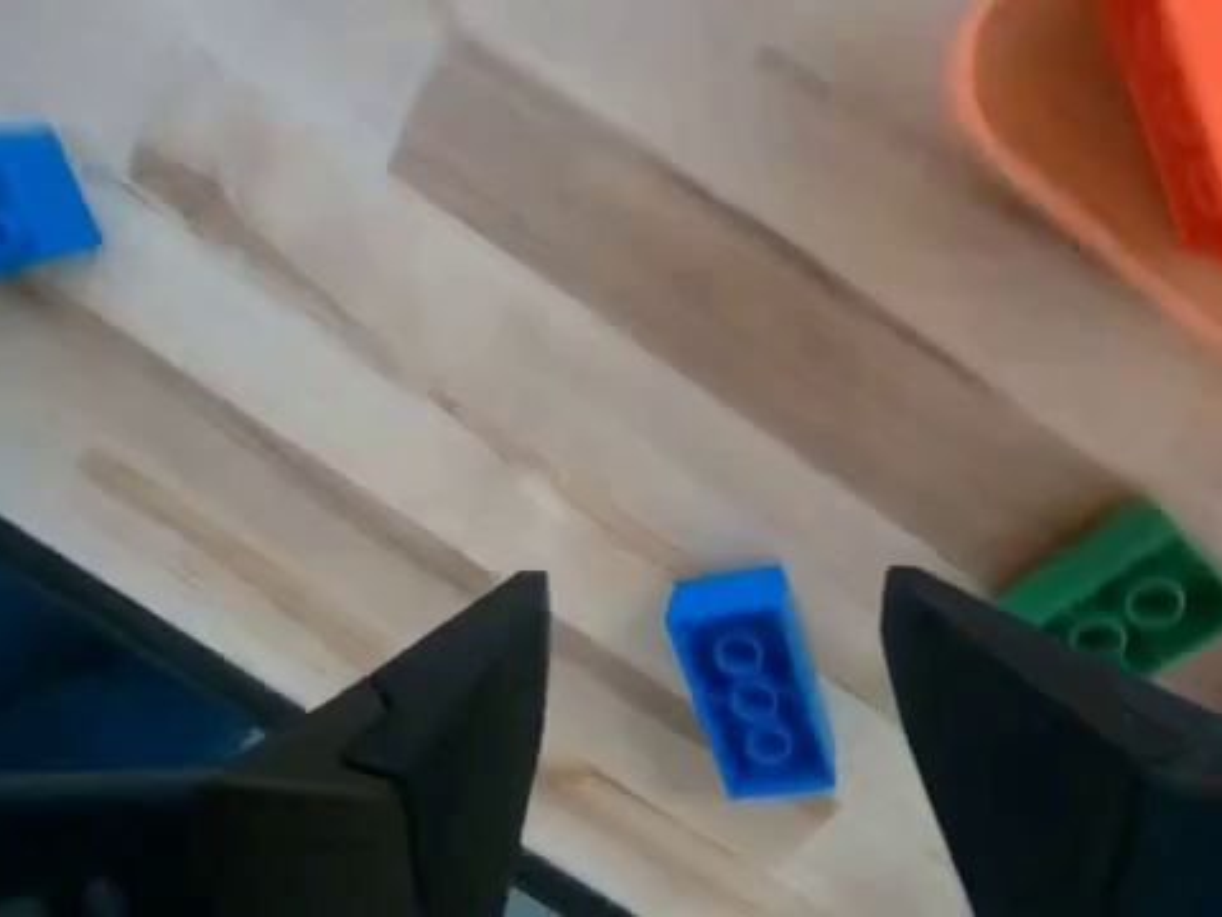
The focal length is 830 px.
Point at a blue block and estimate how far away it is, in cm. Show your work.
Location: (752, 681)
Opposite edges: (717, 572), (783, 797)
Size in pixels = √((783 - 717)² + (797 - 572)²) = 234 px
Physical size ≈ 6.7 cm
Distance = focal length × physical size / size in pixels = 830 × 6.7 / 234 = 23.8 cm
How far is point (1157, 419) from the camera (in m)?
0.201
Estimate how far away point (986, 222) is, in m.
0.191
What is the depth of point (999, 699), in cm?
7.6
